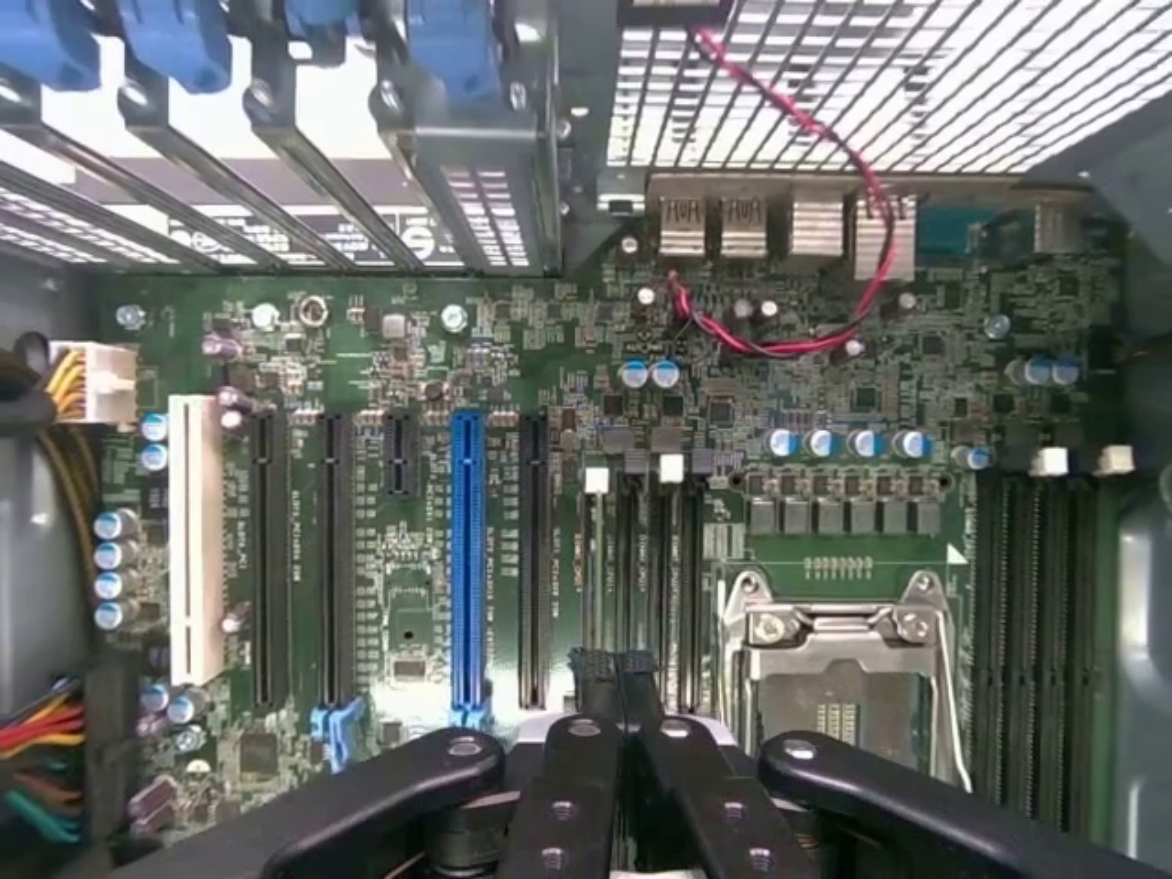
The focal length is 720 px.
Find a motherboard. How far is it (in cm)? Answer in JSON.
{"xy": [416, 486], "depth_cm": 22.4}
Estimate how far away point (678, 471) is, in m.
0.209
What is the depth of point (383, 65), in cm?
11.4
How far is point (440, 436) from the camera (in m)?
0.227
